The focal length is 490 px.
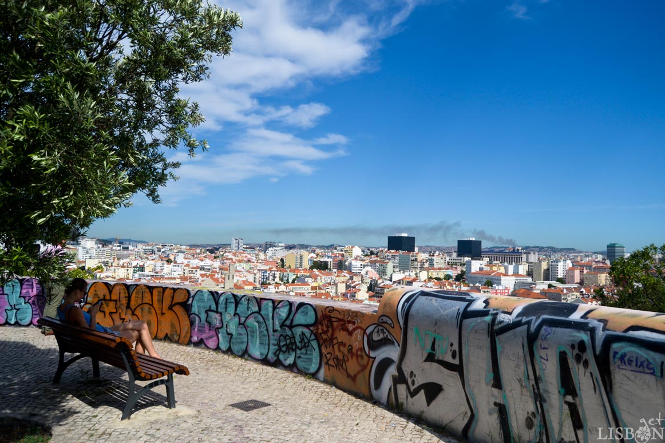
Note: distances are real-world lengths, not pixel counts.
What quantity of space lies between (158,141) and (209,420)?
3278 mm

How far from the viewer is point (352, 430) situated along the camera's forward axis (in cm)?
521

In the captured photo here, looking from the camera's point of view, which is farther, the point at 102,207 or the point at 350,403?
the point at 350,403

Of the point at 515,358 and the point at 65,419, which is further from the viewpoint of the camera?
the point at 65,419

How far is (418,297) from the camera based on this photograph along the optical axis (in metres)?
5.80

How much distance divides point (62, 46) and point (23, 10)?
377mm

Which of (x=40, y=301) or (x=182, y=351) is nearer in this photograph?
(x=182, y=351)

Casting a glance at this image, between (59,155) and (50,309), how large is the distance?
760 centimetres

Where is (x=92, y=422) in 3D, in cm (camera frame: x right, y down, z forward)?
(-255, 214, 525)

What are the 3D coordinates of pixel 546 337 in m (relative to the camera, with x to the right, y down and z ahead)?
(1.81, 0.99, 4.17)

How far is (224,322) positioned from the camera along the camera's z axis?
344 inches

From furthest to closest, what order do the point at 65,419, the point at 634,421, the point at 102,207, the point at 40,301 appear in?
the point at 40,301, the point at 65,419, the point at 102,207, the point at 634,421

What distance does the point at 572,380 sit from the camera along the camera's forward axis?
156 inches

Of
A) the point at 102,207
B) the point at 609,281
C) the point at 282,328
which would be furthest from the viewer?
the point at 609,281

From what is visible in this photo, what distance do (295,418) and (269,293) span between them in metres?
3.87

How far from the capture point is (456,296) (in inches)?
212

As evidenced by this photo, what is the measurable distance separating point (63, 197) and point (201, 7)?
2843 millimetres

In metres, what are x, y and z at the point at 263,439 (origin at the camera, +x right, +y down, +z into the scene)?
(-0.68, 2.14, 4.84)

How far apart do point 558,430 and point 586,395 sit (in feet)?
1.47

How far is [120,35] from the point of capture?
16.9ft

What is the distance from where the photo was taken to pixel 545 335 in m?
4.18

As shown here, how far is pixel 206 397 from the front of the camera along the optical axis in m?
6.23

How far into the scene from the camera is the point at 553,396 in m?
4.12
